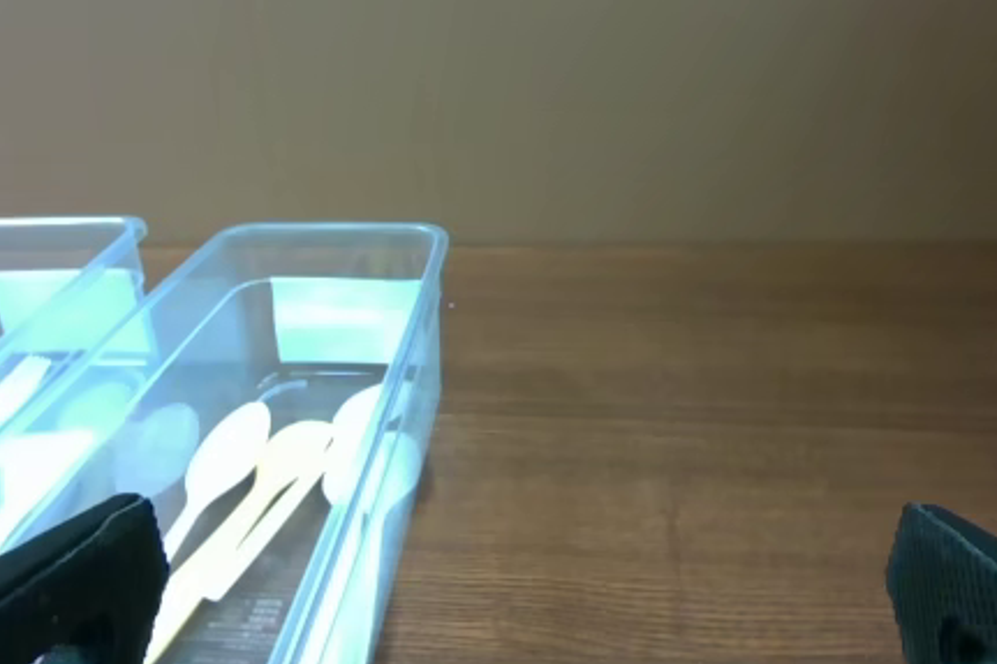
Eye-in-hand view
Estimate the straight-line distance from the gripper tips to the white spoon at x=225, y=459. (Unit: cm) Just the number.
34.1
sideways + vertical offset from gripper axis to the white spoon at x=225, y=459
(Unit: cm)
left 15.8, down 18.5
